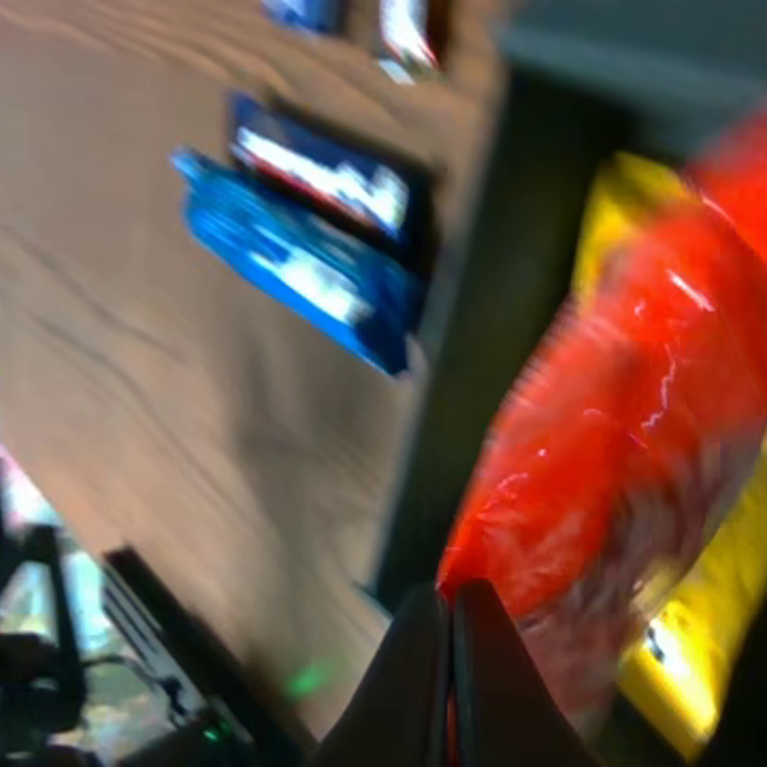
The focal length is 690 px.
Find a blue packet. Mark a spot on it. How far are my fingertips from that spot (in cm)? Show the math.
Where the fingertips would meet: pixel (439, 633), depth ≈ 9.5 cm
Blue packet: pixel (346, 286), depth ≈ 29.1 cm
Forward = object depth - fingertip depth = 29.1 - 9.5 = 19.6 cm
Right of the fingertips ≈ -4.0 cm
Down from the fingertips ≈ -7.4 cm
Distance = √(forward² + right² + down²) = √(19.6² + (-4.0)² + (-7.4)²) = 21.3 cm
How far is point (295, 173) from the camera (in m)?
0.33
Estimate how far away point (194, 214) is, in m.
0.36
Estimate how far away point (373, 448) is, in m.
0.35
